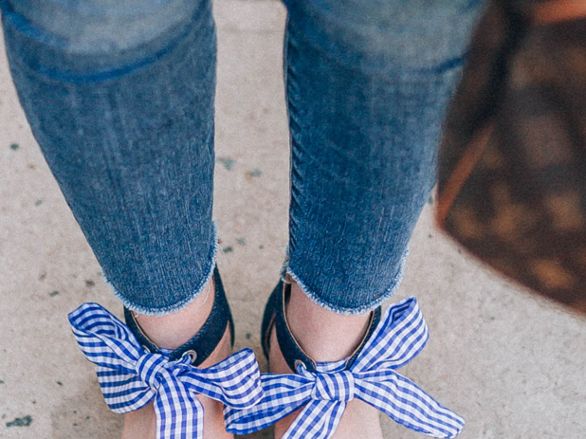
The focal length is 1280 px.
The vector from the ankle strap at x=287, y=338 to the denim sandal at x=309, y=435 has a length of 6.2 cm.
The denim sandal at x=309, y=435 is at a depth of 77.3 cm.
